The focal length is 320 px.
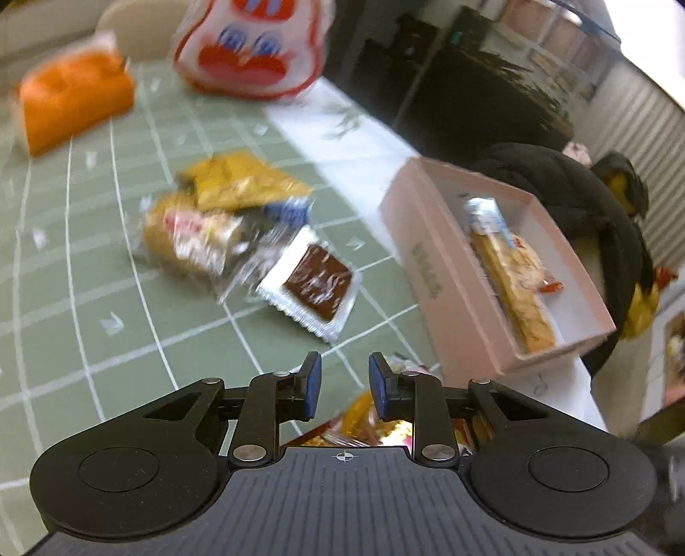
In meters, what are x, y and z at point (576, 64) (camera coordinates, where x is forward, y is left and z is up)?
(1.661, -1.959, 1.842)

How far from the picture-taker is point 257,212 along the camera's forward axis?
21.8 centimetres

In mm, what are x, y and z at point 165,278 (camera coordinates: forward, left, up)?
(190, 118, 3)

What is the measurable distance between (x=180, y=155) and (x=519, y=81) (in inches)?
78.53

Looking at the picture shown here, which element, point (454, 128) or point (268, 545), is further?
point (454, 128)

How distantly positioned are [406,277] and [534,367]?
129mm

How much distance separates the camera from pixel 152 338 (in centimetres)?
16.4

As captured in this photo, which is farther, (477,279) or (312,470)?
(477,279)

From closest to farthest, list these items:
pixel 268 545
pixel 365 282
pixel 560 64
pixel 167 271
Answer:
1. pixel 268 545
2. pixel 167 271
3. pixel 365 282
4. pixel 560 64

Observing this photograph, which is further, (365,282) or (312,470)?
(365,282)

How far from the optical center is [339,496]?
48mm

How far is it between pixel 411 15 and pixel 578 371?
94.10 inches

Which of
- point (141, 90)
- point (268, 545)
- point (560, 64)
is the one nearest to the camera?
point (268, 545)

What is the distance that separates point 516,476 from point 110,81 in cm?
44.9

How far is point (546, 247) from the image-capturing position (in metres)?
0.324

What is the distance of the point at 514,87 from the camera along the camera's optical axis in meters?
1.402

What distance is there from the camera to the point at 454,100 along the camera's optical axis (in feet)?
5.762

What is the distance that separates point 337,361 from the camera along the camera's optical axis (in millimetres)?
199

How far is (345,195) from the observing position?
1.011ft

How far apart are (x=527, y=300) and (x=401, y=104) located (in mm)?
2273

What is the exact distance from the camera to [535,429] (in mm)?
61

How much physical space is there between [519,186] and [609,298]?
0.944 feet

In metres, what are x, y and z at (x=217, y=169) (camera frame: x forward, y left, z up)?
(0.211, 0.092, 0.083)
